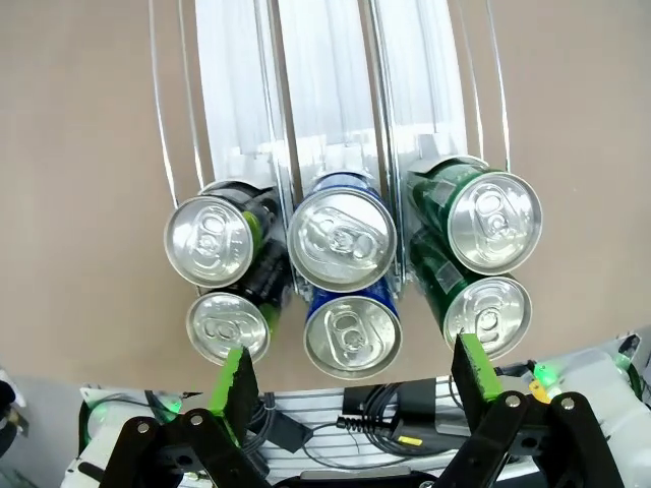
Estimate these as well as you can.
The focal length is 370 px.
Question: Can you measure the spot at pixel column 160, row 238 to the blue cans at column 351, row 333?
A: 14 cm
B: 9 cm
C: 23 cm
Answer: C: 23 cm

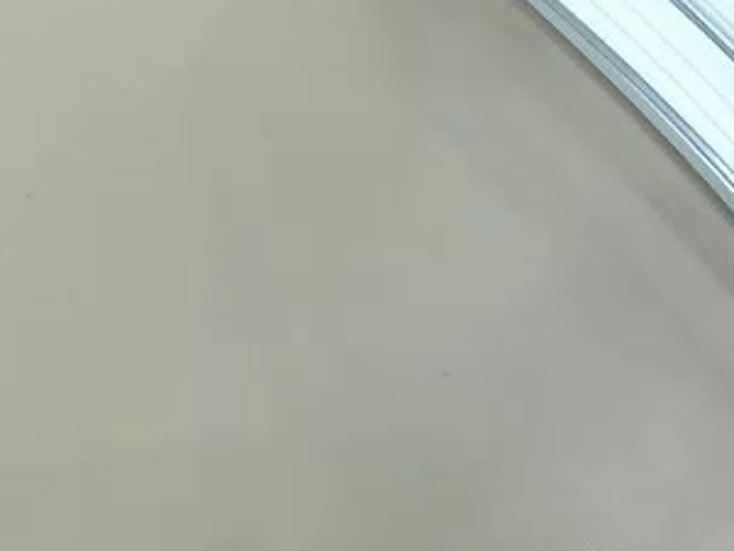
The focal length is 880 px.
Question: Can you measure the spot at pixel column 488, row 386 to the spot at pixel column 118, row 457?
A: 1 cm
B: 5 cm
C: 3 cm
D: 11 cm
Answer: D: 11 cm

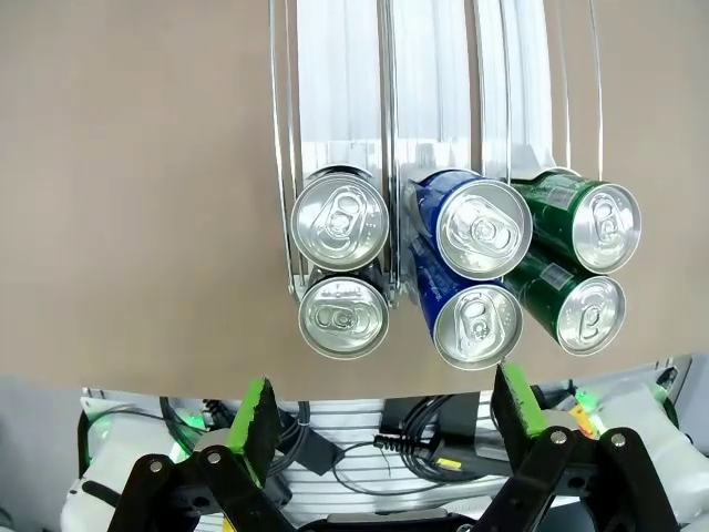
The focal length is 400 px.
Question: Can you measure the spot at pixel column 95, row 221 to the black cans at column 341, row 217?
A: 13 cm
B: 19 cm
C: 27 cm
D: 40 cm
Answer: C: 27 cm

